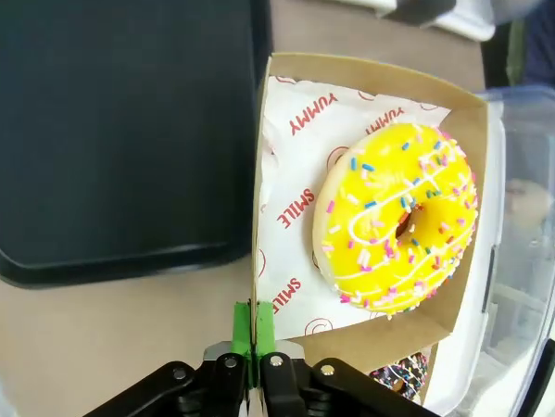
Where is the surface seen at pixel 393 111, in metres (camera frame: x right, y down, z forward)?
(0.056, -0.047, 0.152)

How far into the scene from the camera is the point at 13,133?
0.198 m

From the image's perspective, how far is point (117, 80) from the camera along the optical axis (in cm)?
22.1

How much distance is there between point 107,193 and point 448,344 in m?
0.449

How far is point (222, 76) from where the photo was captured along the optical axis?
248mm

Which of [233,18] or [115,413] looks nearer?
[115,413]

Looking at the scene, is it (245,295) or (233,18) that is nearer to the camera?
(233,18)

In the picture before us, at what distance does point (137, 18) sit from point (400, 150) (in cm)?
22.4

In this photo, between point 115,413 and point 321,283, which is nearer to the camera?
point 115,413

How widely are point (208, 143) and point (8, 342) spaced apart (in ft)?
0.838

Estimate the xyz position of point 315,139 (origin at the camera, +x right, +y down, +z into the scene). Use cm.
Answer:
(1.6, -2.9, 14.0)

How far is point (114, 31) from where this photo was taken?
0.213 m

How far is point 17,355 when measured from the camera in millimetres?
216

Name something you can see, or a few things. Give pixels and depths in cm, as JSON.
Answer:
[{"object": "dark sprinkled donut", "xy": [400, 374], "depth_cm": 31.5}]

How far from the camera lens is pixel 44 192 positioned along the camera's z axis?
21.4 centimetres

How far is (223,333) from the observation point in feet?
0.925

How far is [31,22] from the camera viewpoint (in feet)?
0.608

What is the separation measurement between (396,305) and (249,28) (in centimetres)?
23.3
